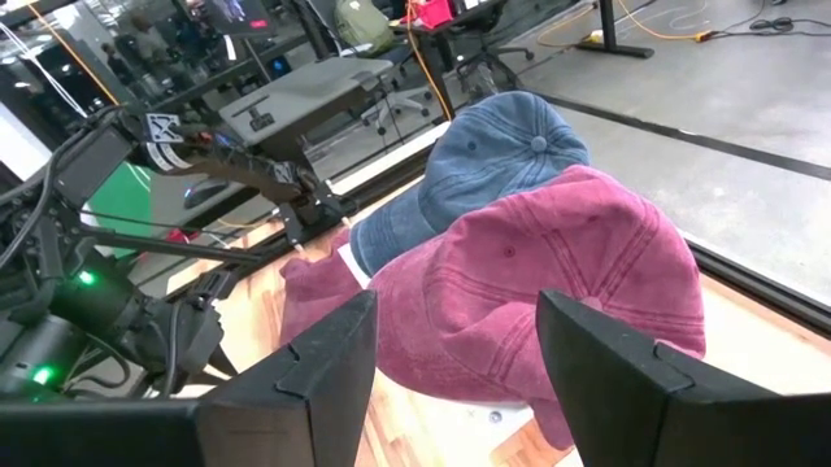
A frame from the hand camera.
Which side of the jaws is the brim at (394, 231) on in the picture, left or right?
left
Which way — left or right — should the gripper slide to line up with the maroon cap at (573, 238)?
right
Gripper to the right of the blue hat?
no
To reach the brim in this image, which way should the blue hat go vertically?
down
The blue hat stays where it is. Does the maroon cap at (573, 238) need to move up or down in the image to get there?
up
